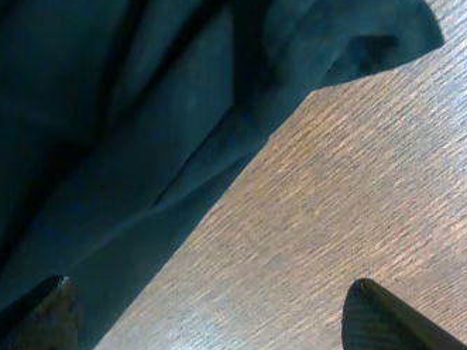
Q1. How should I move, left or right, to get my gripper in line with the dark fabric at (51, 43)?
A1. left

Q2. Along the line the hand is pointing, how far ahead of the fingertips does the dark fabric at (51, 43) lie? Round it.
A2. 0.11 m

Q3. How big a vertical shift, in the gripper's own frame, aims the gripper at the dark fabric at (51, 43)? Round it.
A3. 0.03 m up

